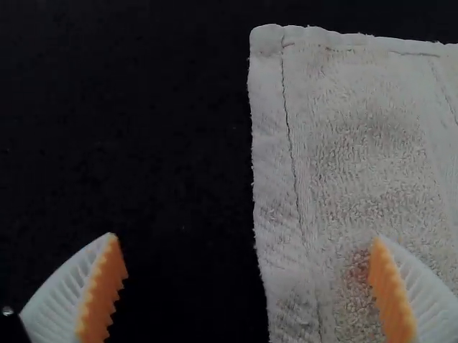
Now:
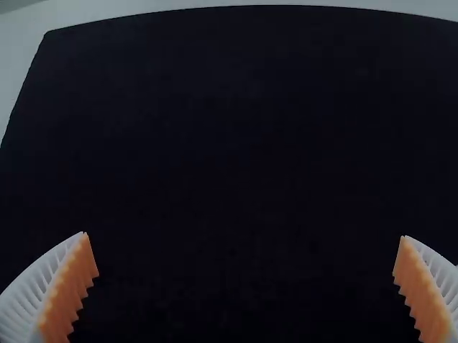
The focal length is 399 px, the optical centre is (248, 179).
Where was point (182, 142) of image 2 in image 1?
[134, 14]
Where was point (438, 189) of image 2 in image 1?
out of view
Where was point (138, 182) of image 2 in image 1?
[40, 106]
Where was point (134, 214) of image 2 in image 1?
[25, 181]
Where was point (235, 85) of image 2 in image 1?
out of view
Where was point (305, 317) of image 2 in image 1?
out of view
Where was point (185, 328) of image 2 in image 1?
out of view
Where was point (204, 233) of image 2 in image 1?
[167, 221]
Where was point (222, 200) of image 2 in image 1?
[211, 131]
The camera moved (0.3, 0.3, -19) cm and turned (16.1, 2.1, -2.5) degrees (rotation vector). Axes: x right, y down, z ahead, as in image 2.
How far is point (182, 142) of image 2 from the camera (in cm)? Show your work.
Same point in image 1: (134, 14)
Lens distortion: too large to triangulate
Estimated depth: about 37.1 cm
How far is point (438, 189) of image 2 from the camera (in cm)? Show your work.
Same point in image 1: out of view, so can't triangulate
Estimated depth: about 34.7 cm
